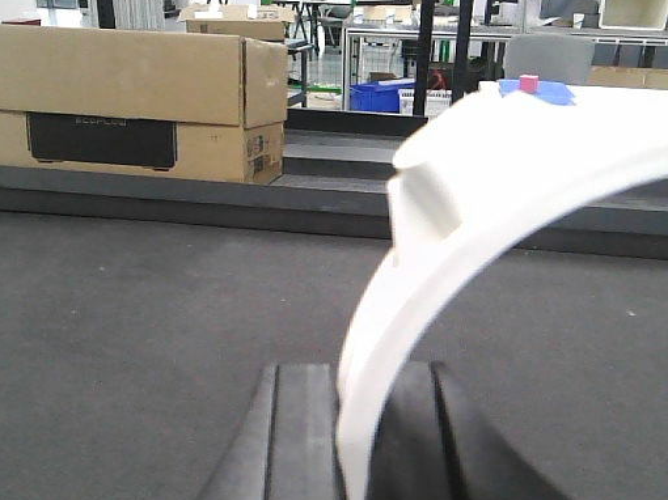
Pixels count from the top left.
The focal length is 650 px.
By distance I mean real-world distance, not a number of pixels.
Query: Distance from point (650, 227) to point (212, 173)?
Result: About 65.7 centimeters
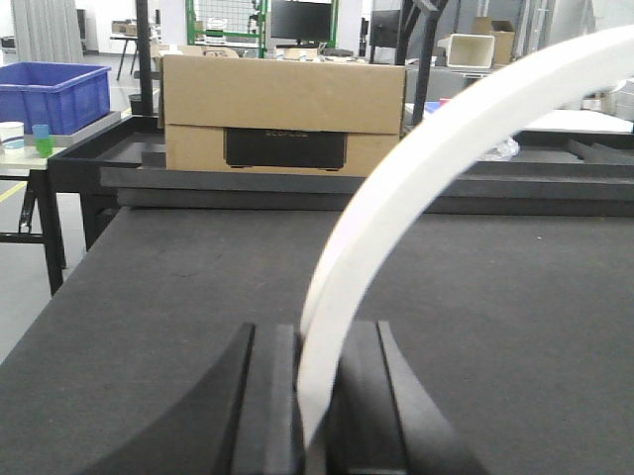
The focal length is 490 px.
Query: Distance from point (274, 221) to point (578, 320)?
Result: About 52.7 centimeters
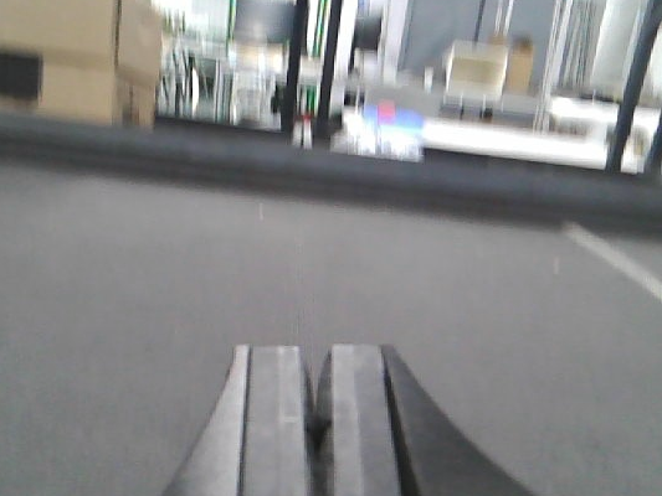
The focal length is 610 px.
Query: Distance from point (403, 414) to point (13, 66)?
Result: About 101.2 centimeters
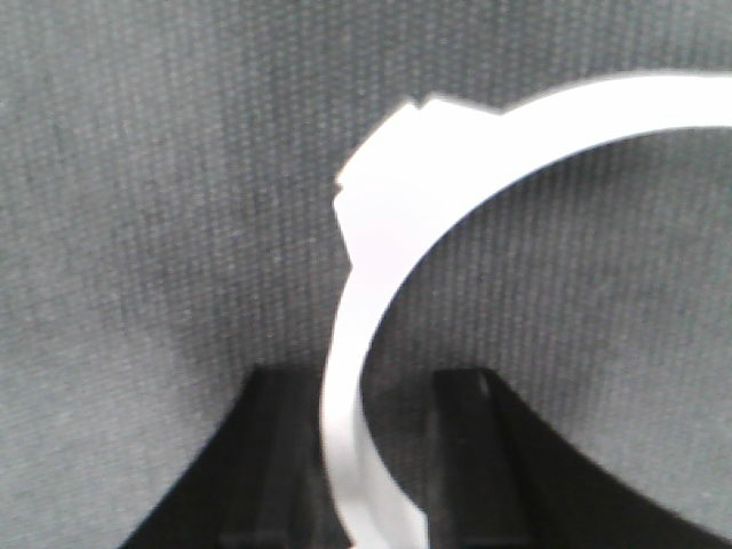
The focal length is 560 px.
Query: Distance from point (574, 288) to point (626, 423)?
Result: About 3.3 centimeters
